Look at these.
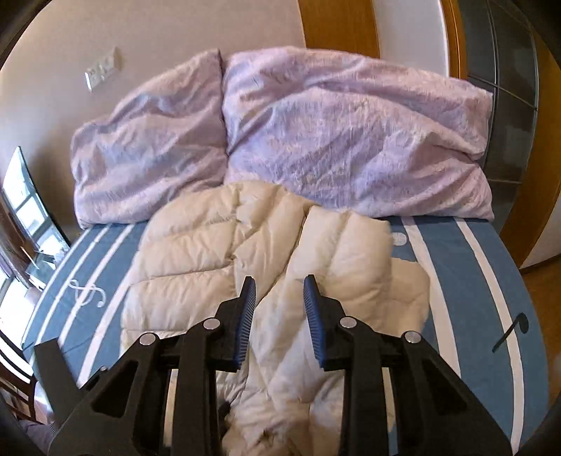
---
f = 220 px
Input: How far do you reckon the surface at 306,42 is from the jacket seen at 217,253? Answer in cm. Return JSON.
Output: {"estimate_cm": 45.1}
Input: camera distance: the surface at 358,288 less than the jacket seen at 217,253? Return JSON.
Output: {"estimate": true}
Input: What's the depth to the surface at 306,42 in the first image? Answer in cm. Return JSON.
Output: {"estimate_cm": 32.8}
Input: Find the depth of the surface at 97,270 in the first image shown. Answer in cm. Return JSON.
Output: {"estimate_cm": 36.3}
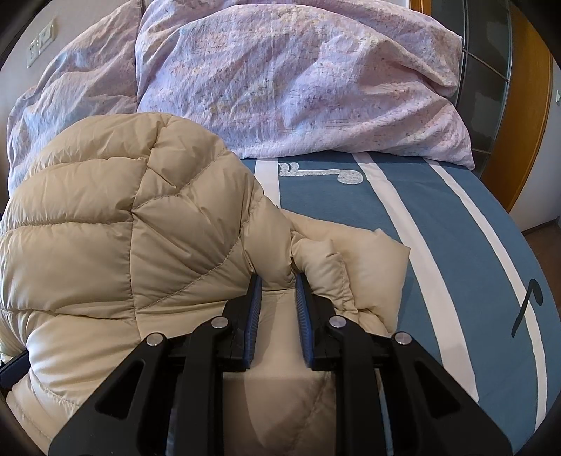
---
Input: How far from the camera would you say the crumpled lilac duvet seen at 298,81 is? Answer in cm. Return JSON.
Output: {"estimate_cm": 21.3}
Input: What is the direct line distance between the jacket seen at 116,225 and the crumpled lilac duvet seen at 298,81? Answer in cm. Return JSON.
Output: {"estimate_cm": 23.8}
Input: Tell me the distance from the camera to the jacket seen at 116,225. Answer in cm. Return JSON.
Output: {"estimate_cm": 7.8}
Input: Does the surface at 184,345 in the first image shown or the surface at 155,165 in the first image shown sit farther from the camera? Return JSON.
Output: {"estimate": "surface at 155,165 in the first image shown"}
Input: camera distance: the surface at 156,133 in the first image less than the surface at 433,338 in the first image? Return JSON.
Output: {"estimate": false}
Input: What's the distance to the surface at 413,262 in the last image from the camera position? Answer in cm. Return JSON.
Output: {"estimate_cm": 15.1}
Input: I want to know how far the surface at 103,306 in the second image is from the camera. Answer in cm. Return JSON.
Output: {"estimate_cm": 6.8}
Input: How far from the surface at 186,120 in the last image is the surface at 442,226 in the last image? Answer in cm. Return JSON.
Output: {"estimate_cm": 24.2}
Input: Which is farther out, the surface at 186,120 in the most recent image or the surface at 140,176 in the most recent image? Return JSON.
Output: {"estimate": "surface at 186,120 in the most recent image"}
